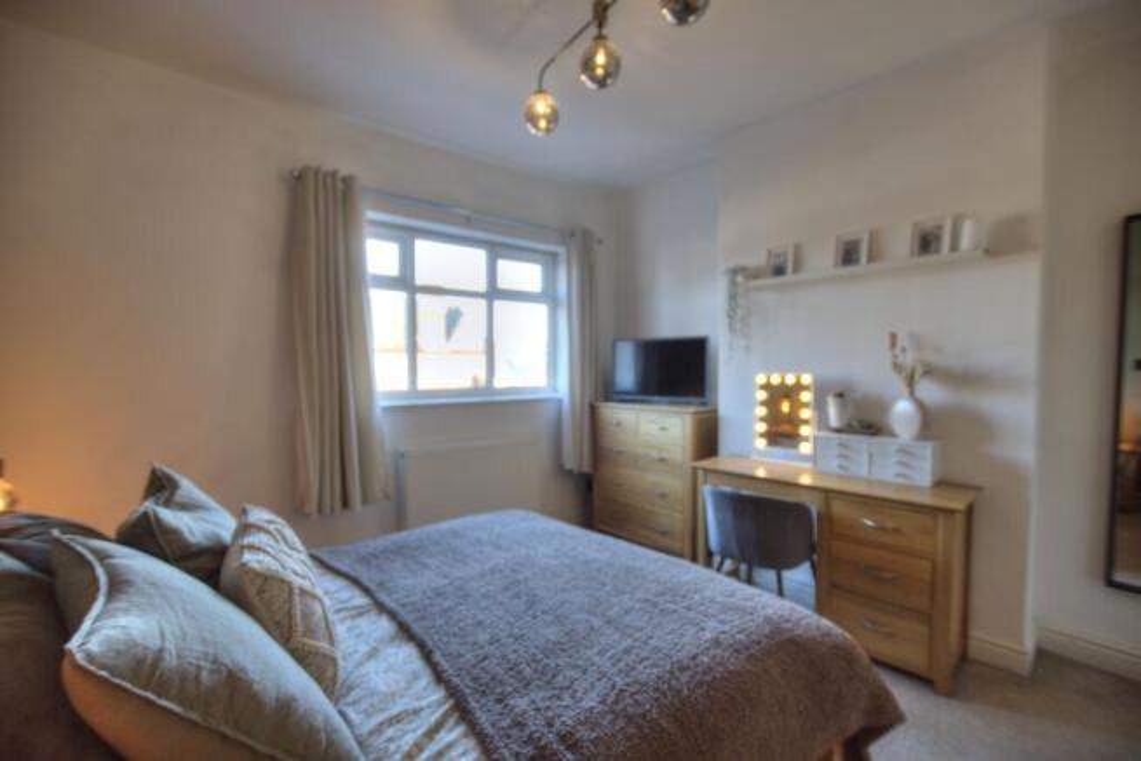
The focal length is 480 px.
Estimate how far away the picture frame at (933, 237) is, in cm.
212.2
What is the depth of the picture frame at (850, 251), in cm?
234.3
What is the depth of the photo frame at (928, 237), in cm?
212.2
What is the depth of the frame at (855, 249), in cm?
234.3
